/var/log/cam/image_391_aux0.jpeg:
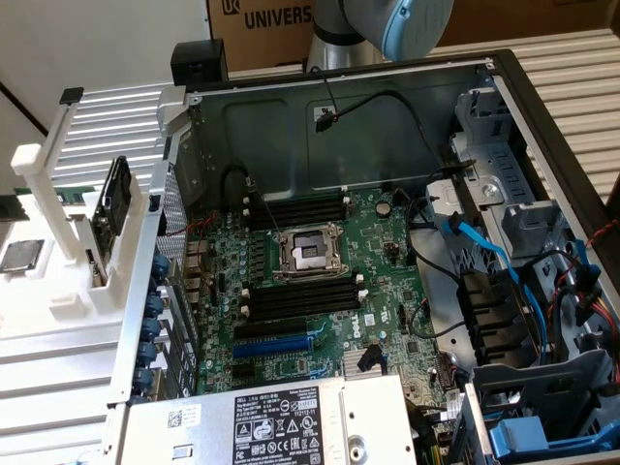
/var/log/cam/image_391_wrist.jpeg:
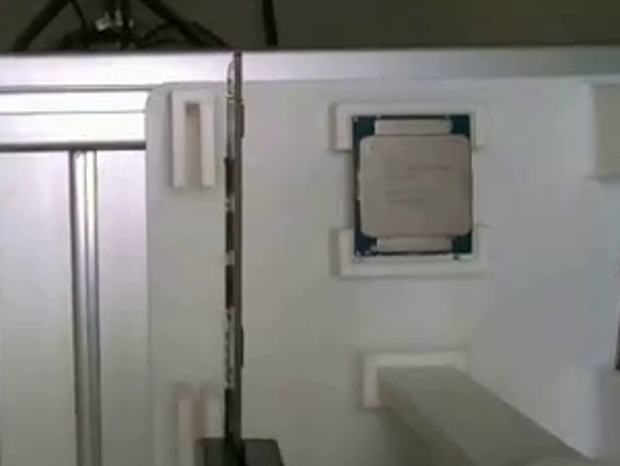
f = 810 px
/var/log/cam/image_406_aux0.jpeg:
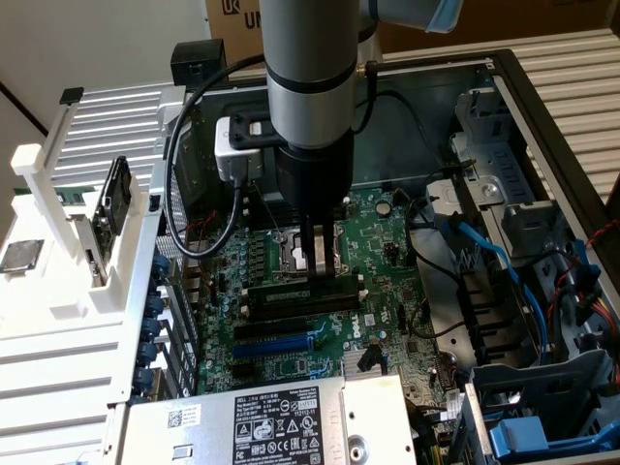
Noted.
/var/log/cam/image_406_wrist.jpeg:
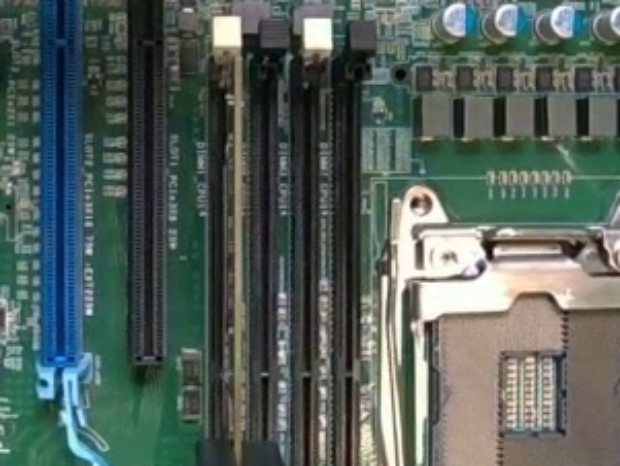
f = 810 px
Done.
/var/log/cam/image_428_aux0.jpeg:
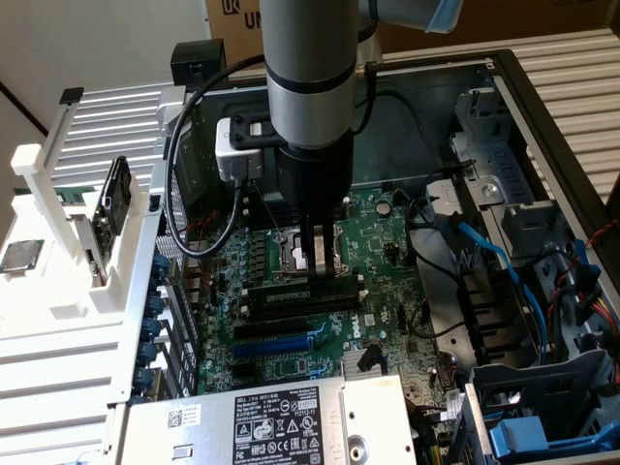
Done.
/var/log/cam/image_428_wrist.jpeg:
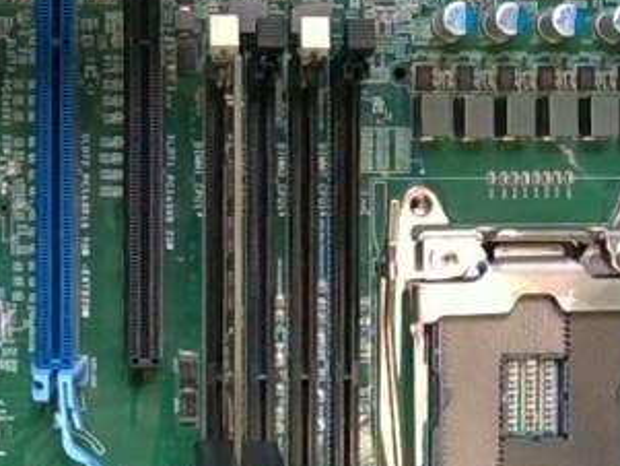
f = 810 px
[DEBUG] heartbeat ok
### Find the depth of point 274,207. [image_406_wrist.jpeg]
approx. 20.1 cm

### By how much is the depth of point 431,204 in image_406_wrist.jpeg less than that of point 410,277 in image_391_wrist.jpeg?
11.4 cm

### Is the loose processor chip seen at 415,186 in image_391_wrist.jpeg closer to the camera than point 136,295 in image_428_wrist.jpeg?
no

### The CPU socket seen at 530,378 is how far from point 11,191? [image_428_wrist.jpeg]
approx. 13.6 cm

